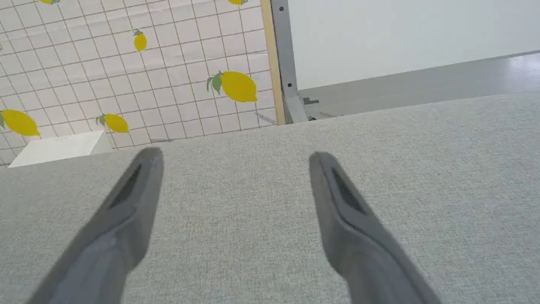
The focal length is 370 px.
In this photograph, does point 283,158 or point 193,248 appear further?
point 283,158

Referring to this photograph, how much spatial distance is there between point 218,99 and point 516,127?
65.7 cm

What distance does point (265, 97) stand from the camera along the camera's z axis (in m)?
0.908

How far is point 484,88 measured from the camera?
1.097 m

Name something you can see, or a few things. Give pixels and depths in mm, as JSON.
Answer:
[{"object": "wall", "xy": [56, 59], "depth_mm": 815}]

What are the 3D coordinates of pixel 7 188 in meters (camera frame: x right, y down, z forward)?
(-0.286, 0.042, 0.377)

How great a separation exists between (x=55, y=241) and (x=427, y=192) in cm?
29.7

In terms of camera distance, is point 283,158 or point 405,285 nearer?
point 405,285

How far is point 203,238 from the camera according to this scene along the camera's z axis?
0.280 m

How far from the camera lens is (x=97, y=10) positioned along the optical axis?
2.495ft

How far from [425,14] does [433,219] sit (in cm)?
88.0

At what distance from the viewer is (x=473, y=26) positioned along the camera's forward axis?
1.024 m

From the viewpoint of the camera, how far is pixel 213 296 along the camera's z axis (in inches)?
9.36

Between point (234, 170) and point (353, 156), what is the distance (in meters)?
0.108

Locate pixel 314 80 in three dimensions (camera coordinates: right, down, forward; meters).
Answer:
(0.126, -0.207, 1.082)

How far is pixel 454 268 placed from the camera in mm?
236

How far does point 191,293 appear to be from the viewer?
24.1 centimetres

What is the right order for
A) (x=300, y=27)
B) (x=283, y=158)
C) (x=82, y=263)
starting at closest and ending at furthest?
(x=82, y=263) < (x=283, y=158) < (x=300, y=27)
